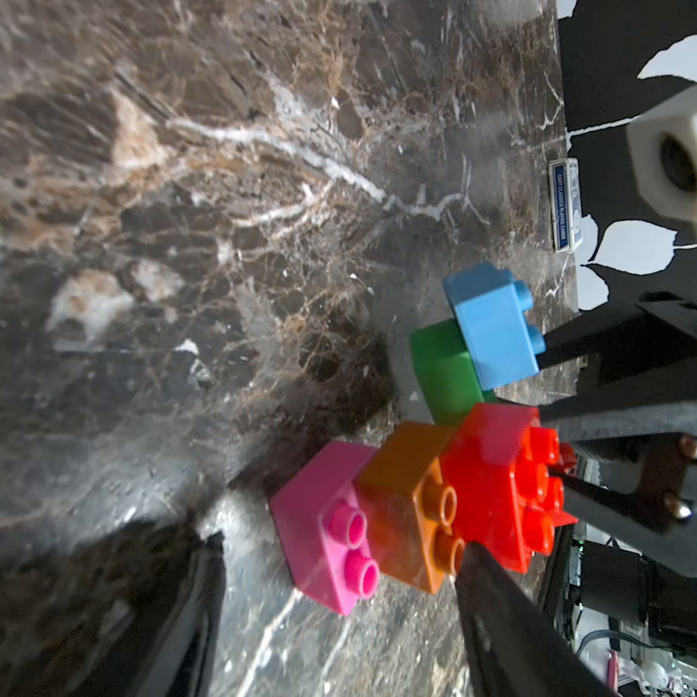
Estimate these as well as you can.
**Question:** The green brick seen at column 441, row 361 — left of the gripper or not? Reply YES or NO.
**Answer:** NO

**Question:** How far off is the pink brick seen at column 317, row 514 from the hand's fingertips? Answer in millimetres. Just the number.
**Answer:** 11

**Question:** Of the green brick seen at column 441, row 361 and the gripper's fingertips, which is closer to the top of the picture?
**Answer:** the green brick seen at column 441, row 361

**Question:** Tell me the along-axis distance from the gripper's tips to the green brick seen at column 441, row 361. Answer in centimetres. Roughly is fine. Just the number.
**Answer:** 5

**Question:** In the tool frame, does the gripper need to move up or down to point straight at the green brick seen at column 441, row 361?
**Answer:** up

